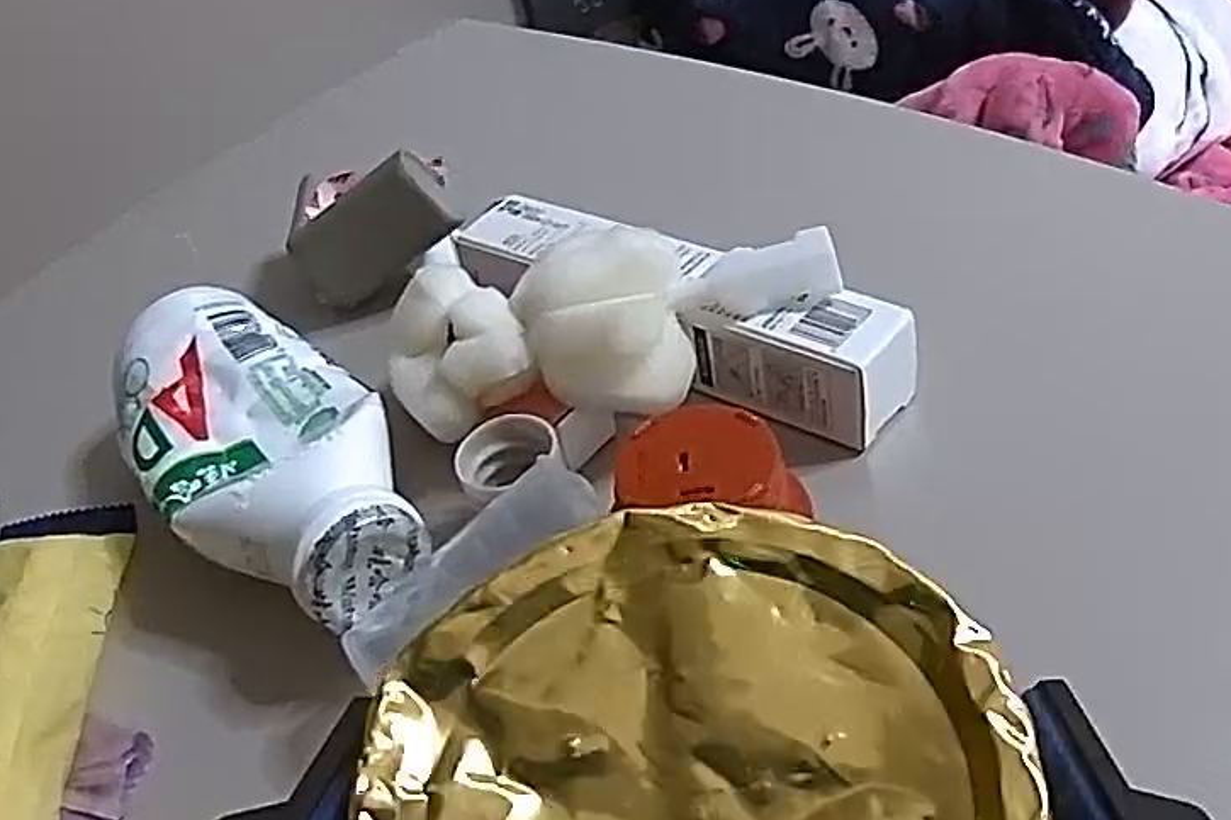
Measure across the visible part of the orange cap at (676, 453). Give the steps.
True size ≈ 3.6 cm
Endpoints: (614, 451), (787, 459)
Size in the image = √((787 − 614)² + (459 − 451)²) = 173 px
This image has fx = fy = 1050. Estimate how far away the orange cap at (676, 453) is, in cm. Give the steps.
Distance = focal length × true size / size in the image = 1050 × 3.6 / 173 = 21.8 cm
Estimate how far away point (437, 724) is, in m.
0.097
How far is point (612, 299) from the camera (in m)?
0.242
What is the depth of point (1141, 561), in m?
0.220
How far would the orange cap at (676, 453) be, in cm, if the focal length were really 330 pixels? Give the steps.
Distance = focal length × true size / size in the image = 330 × 3.6 / 173 = 6.9 cm
